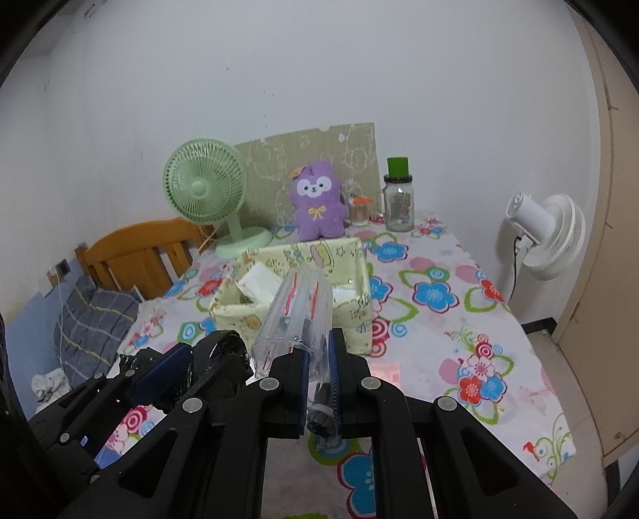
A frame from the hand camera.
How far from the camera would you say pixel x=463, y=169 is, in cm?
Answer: 61.1 centimeters
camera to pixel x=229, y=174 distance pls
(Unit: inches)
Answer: 19.1 inches
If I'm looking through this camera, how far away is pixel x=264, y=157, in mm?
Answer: 658 millimeters
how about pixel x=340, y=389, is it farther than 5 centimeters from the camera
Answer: Yes
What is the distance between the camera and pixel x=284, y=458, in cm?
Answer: 20.1 centimeters
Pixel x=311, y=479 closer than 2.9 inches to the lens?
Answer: No
